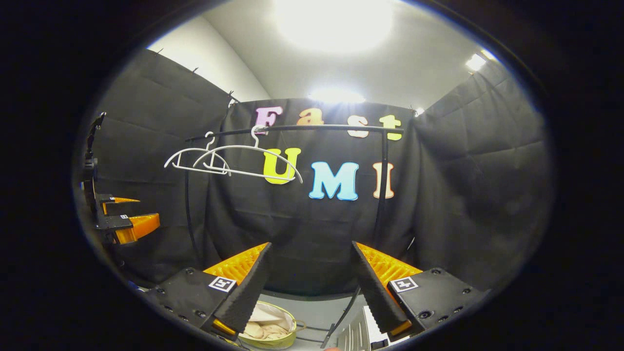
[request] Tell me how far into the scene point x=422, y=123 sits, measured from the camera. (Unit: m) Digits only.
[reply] 0.920
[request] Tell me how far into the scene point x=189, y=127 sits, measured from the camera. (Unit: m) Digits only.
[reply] 0.828
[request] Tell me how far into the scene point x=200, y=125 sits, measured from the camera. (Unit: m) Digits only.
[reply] 0.935
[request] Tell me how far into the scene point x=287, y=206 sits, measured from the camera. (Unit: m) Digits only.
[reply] 1.077
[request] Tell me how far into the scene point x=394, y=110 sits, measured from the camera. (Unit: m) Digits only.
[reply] 1.123
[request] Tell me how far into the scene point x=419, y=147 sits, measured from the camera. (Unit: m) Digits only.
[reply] 1.000
